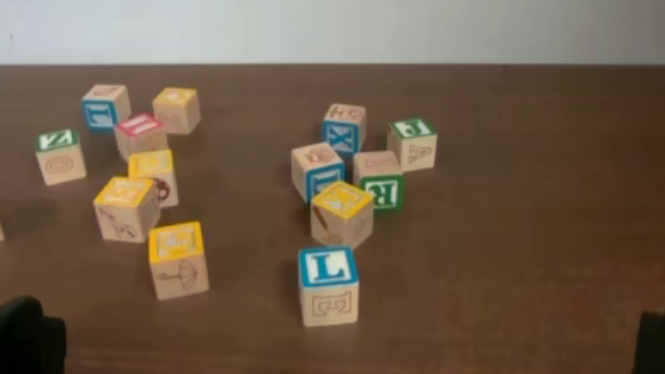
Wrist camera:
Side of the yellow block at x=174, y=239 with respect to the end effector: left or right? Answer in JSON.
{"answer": "left"}
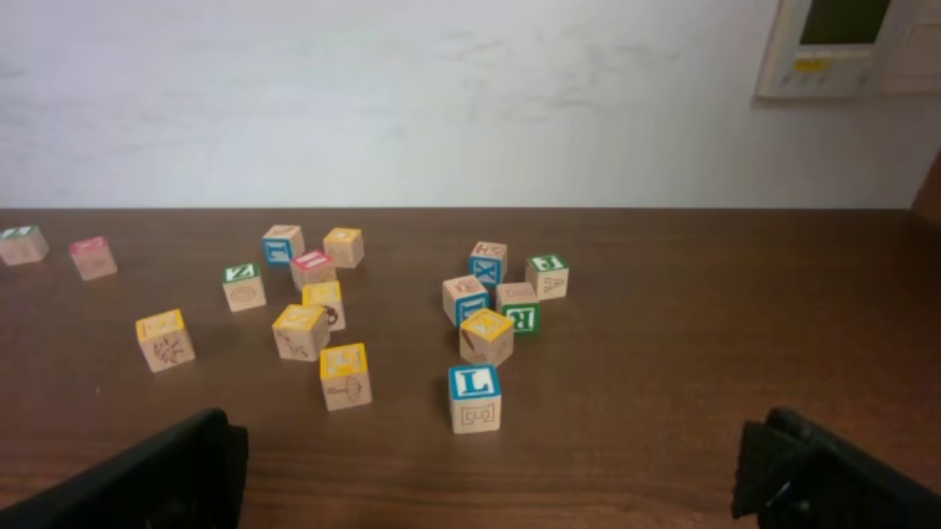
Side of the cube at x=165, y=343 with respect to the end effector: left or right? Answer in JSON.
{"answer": "left"}
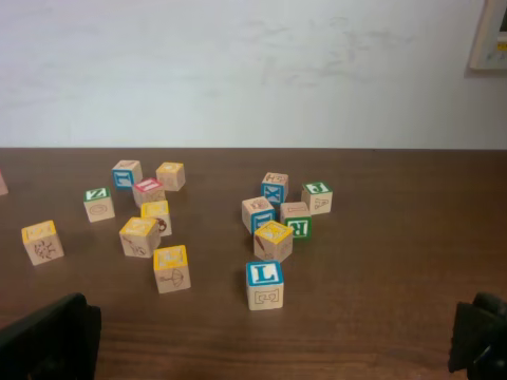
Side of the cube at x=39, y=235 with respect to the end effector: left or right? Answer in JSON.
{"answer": "left"}
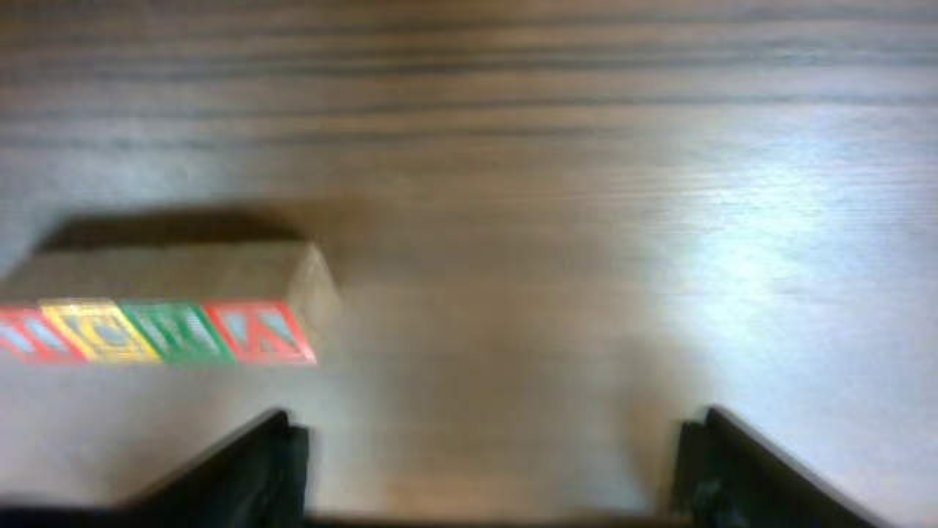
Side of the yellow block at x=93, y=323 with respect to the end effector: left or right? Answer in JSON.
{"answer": "left"}
